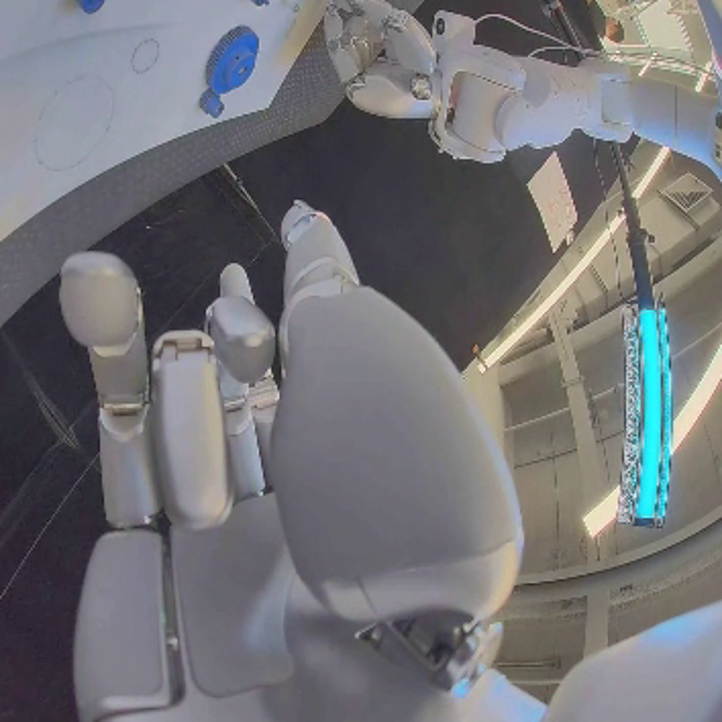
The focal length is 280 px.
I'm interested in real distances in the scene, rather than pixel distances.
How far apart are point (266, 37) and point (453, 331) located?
1105 mm

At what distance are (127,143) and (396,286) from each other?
1039mm

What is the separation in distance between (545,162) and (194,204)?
141.8 centimetres

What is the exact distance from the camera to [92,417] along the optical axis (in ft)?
1.61

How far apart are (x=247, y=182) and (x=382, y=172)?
0.56 metres

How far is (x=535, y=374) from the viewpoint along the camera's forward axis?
2.88 meters

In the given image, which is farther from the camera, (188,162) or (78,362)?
(78,362)

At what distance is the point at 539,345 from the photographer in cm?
288.5

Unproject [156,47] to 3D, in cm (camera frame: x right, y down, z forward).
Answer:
(-13.5, -17.4, 10.3)

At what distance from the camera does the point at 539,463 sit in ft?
8.09

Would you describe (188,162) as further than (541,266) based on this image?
No

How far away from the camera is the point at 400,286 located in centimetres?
112.1

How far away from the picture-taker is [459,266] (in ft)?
3.56

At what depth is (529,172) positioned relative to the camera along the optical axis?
0.95 meters

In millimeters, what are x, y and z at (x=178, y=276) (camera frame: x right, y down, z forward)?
(-543, -197, 687)

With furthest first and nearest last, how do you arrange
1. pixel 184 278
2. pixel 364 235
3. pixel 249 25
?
pixel 364 235 → pixel 184 278 → pixel 249 25

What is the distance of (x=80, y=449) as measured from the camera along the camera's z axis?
449 mm

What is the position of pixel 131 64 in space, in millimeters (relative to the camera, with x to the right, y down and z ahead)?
(-148, -159, 96)

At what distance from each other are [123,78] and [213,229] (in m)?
0.81

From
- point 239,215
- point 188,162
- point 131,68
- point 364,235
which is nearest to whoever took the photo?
point 131,68

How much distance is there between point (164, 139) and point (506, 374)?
11.268 ft

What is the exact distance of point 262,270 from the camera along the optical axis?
35.63 inches
